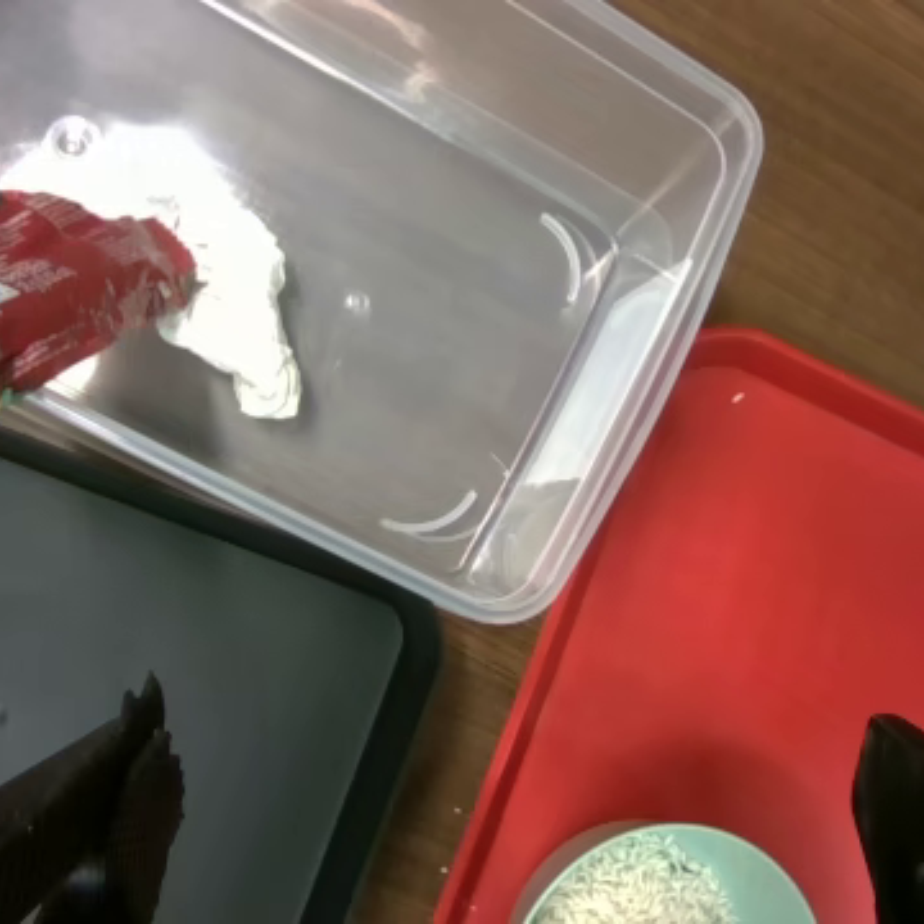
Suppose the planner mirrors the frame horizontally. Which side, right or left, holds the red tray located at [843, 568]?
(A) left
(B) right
A
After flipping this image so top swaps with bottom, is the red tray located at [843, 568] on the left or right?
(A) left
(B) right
B
